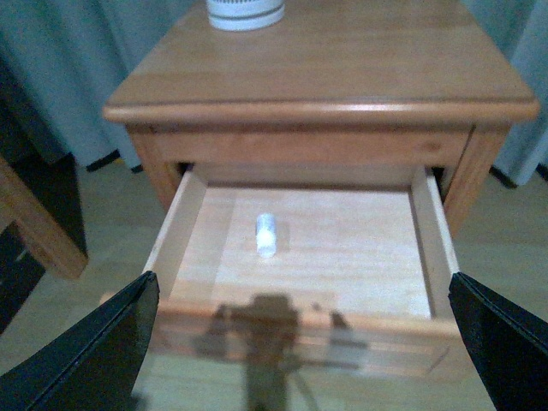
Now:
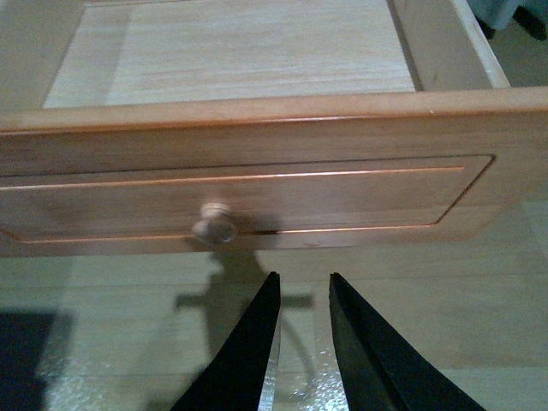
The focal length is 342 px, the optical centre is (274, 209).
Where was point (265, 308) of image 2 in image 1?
on the gripper
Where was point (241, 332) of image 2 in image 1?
on the gripper
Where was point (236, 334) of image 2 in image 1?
on the gripper
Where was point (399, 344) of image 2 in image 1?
on the gripper
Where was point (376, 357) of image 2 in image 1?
on the gripper
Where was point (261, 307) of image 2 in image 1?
on the gripper
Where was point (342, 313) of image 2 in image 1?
on the gripper
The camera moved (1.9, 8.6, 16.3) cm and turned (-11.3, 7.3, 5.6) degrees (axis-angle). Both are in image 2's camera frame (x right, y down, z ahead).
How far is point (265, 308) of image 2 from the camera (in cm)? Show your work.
In image 1: it moves with the camera, so can't triangulate
Estimated depth ≈ 8.1 cm
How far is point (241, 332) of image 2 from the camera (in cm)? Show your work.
In image 1: it moves with the camera, so can't triangulate
Estimated depth ≈ 7.2 cm
